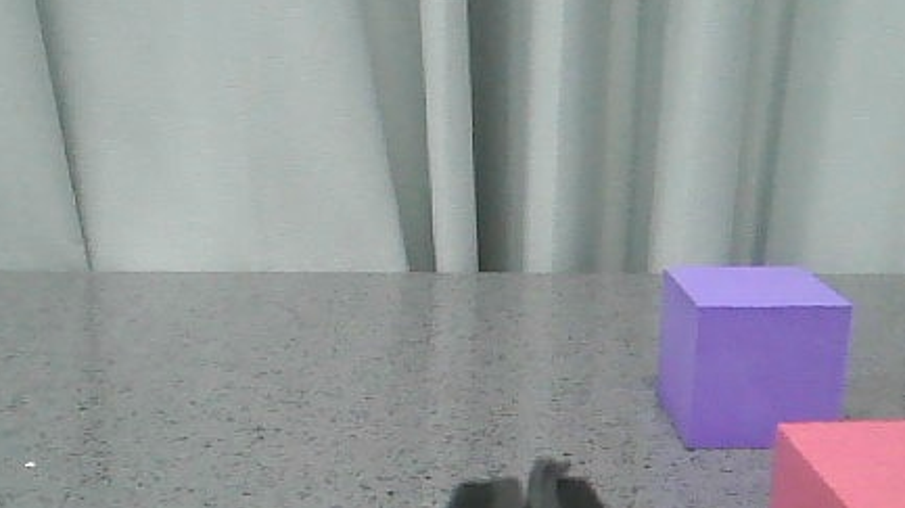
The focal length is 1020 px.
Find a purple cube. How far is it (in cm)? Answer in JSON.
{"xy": [753, 345], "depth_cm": 39.6}
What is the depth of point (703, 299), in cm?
39.9
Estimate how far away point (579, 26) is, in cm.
63.2
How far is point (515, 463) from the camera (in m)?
0.394
